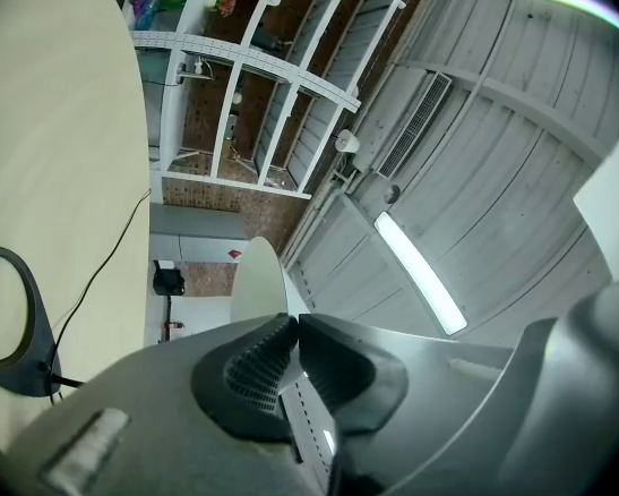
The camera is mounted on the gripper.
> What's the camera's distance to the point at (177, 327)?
From the lens, the point at (177, 327) is about 3.057 meters away.
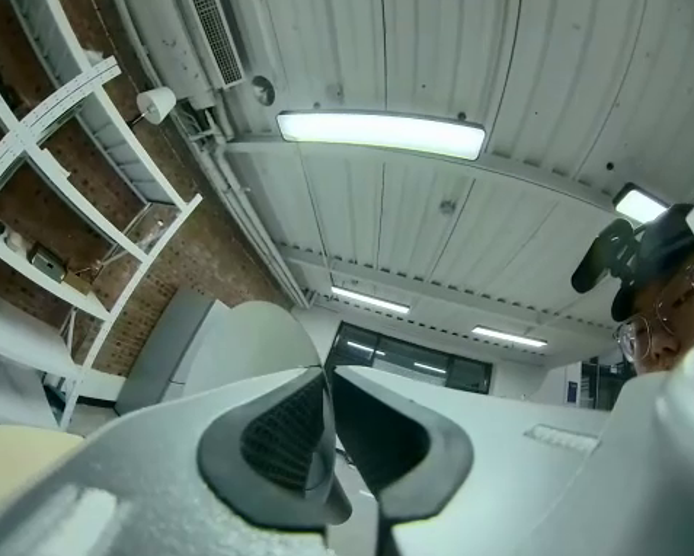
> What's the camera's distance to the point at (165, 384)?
From the lens, the point at (165, 384) is about 1.372 meters away.
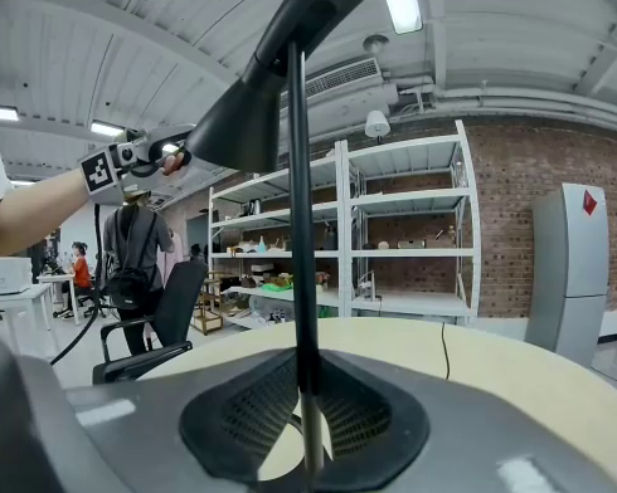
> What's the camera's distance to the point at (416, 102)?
From the lens, the point at (416, 102) is about 1.649 meters away.
